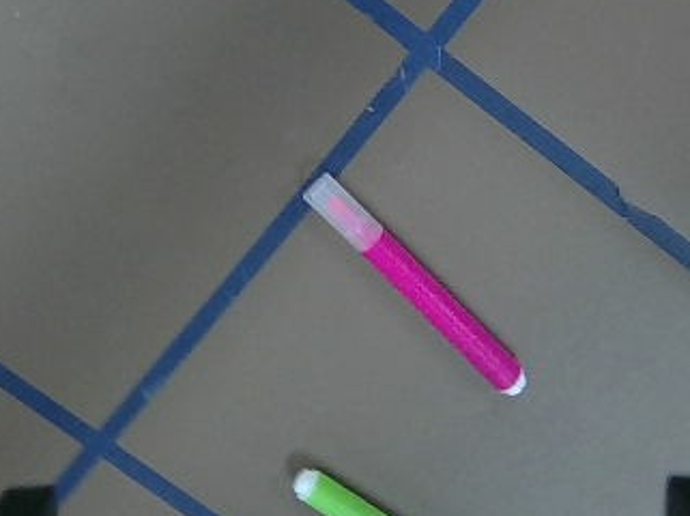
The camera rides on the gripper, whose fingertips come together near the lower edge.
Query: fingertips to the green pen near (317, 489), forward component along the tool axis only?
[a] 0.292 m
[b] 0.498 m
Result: [a] 0.292 m
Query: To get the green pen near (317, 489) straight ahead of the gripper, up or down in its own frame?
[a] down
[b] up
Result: [a] down
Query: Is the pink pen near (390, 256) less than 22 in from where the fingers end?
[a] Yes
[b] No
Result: [a] Yes
